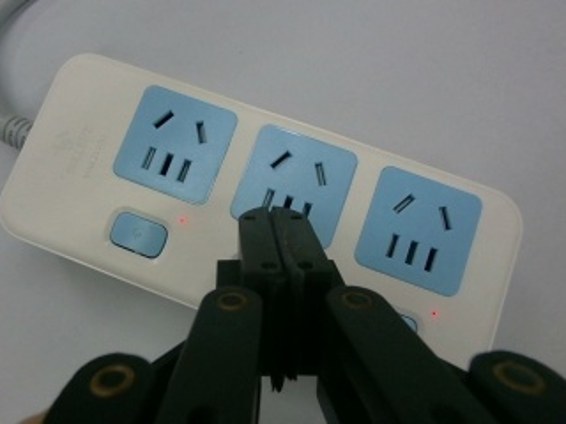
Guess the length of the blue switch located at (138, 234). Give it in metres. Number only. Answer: 0.018
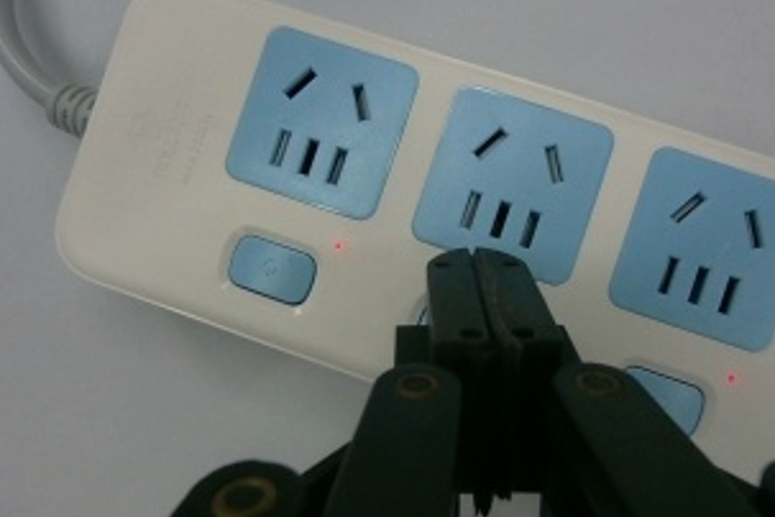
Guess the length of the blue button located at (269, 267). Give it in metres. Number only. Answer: 0.019
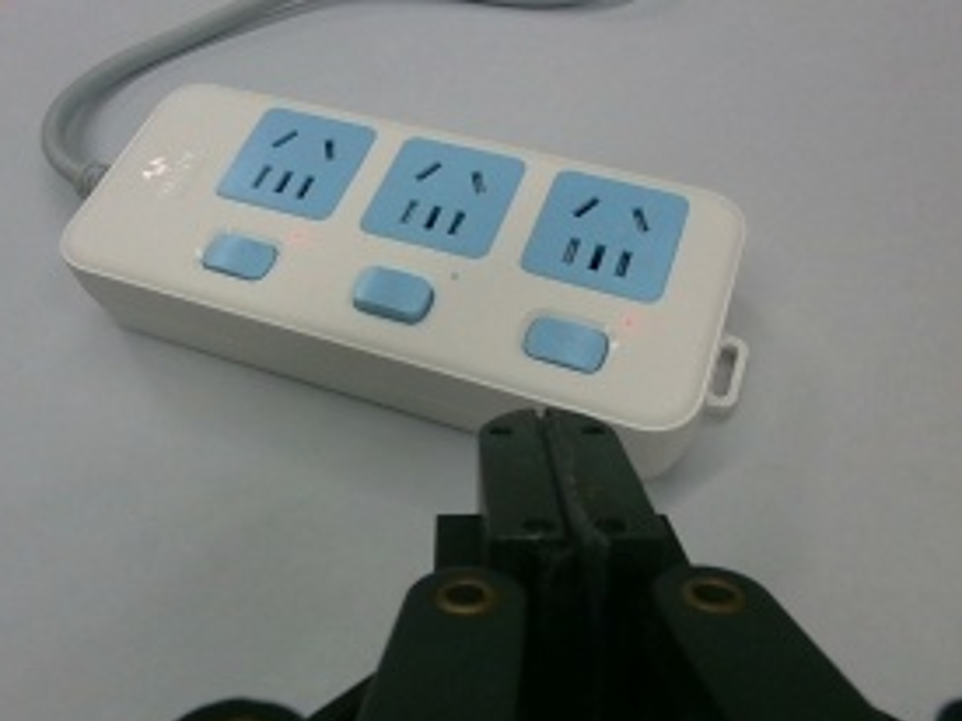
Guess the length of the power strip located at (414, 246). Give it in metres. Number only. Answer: 0.175
